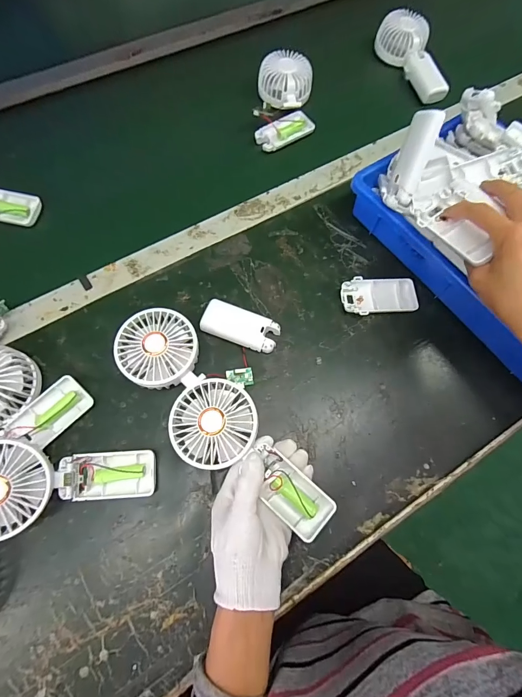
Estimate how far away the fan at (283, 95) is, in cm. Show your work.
Endpoints: (279, 49), (284, 147)
Physical size ≈ 15.7 cm
Size in pixels = sqrt((284 - 279)^2 + (147 - 49)^2) = 98 px
Focal length ≈ 340 px
Depth = focal length * physical size / size in pixels = 340 * 15.7 / 98 = 54.5 cm
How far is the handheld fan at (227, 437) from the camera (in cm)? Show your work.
Endpoints: (175, 401), (336, 511)
Physical size ≈ 19.4 cm
Size in pixels = sqrt((336 - 175)^2 + (511 - 401)^2) = 195 px
Depth = focal length * physical size / size in pixels = 340 * 19.4 / 195 = 33.8 cm
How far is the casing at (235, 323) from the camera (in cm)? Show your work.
Endpoints: (202, 314), (275, 343)
Physical size ≈ 9.5 cm
Size in pixels = sqrt((275 - 202)^2 + (343 - 314)^2) = 79 px
Depth = focal length * physical size / size in pixels = 340 * 9.5 / 79 = 40.9 cm
